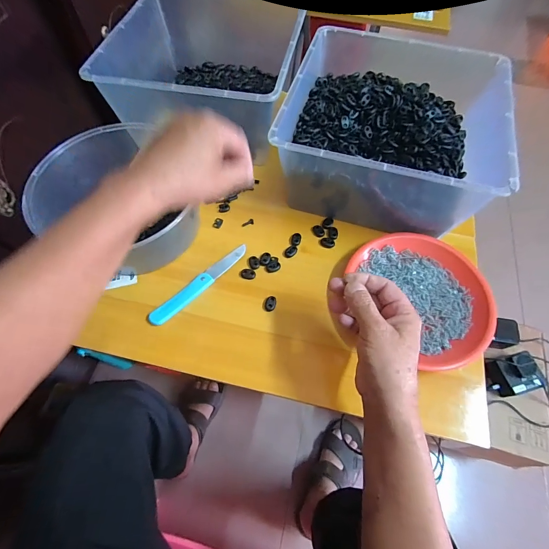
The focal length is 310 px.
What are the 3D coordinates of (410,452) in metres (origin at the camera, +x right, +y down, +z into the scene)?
(0.116, 0.151, 0.266)

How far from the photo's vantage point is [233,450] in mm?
776

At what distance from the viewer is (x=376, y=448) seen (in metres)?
0.286

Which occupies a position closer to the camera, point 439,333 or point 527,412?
point 439,333

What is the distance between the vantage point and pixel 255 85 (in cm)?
62.8

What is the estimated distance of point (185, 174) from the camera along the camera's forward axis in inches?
10.68

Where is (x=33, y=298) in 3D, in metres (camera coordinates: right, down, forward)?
(-0.185, 0.019, 0.239)

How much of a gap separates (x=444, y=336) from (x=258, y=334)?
245mm

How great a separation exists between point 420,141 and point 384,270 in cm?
19.8

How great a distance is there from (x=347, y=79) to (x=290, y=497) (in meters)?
0.889

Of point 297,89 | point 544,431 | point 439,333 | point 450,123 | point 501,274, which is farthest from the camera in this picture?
point 501,274

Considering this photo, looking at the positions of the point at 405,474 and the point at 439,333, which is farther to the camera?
the point at 439,333

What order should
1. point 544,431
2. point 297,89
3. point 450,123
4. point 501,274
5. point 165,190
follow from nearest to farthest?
1. point 165,190
2. point 297,89
3. point 450,123
4. point 544,431
5. point 501,274

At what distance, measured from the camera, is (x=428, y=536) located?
258 millimetres

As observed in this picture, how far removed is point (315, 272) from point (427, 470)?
0.875ft

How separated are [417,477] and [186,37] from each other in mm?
1041

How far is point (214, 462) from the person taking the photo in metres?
0.756

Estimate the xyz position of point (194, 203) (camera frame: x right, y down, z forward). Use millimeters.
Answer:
(-73, -65, 285)

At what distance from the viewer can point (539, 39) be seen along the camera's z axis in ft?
6.000

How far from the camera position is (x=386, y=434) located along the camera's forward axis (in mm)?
278

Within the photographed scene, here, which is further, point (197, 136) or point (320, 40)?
point (320, 40)

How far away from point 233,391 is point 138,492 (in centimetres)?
44.2

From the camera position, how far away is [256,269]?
461 millimetres
